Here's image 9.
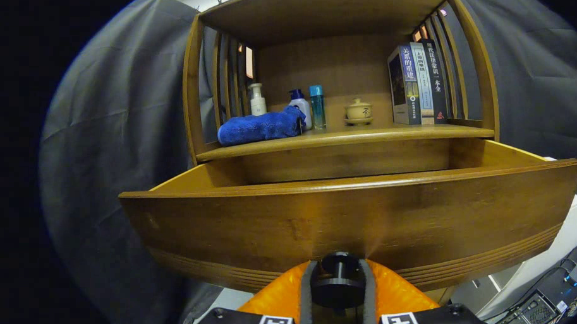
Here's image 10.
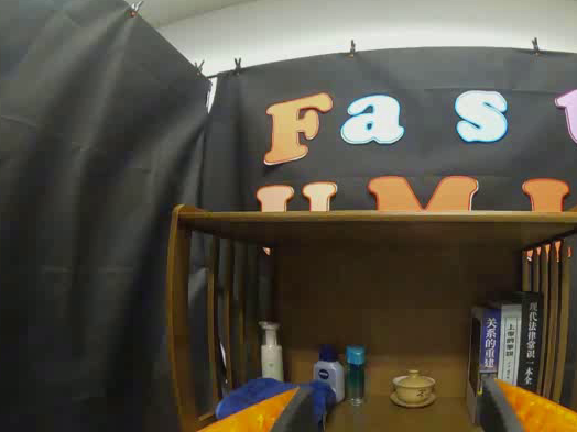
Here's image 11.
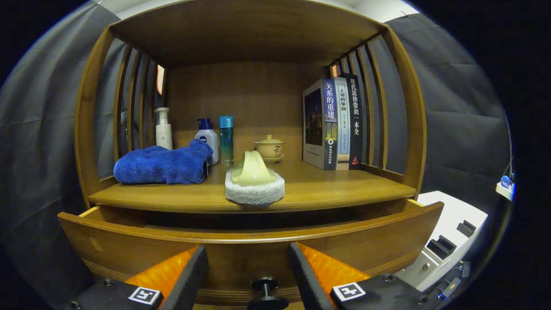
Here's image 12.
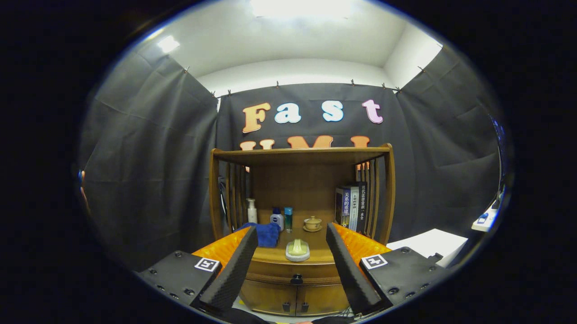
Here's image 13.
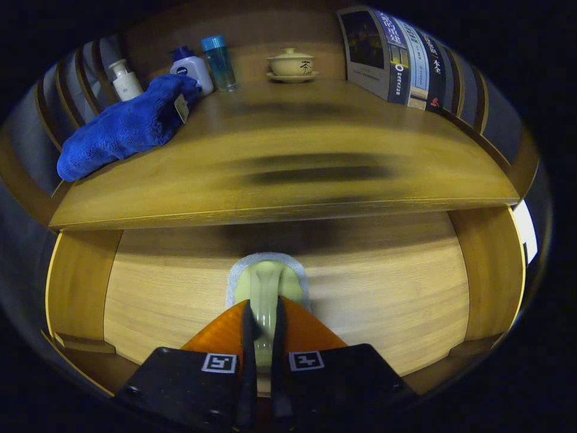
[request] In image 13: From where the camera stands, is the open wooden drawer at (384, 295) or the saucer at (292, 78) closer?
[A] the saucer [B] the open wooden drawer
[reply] B
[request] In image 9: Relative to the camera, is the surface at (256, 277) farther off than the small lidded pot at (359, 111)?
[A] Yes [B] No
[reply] B
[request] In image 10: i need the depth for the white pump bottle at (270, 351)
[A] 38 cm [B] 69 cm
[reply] B
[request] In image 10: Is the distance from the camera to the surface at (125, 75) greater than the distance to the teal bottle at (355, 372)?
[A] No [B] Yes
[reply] B
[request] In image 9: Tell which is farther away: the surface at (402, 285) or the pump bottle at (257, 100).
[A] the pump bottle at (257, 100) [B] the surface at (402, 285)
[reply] A
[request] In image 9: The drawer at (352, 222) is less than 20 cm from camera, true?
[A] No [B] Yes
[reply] B
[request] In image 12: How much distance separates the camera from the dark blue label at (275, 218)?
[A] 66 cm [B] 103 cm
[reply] A
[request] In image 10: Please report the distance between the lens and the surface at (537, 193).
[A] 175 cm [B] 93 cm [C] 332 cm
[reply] B
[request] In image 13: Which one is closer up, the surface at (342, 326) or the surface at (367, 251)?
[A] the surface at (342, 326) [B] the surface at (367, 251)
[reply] A
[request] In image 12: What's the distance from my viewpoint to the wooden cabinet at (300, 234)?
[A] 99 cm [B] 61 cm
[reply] B
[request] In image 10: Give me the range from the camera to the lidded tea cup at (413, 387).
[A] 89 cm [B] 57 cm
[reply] B
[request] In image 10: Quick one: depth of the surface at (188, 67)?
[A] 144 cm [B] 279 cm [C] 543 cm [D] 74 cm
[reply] A
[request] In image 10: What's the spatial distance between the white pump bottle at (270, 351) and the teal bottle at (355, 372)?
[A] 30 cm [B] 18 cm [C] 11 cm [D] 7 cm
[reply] B
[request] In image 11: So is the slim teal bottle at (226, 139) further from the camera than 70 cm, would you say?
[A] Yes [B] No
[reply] B
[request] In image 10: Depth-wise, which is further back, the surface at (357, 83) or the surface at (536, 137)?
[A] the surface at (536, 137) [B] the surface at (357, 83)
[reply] B
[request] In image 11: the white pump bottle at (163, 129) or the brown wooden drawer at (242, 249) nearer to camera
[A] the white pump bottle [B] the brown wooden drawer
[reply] B
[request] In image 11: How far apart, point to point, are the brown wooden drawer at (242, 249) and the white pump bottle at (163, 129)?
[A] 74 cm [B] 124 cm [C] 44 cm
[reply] C
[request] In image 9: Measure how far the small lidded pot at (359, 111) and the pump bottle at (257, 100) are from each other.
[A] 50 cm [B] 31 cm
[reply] B
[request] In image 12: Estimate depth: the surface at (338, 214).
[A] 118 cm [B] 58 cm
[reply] B
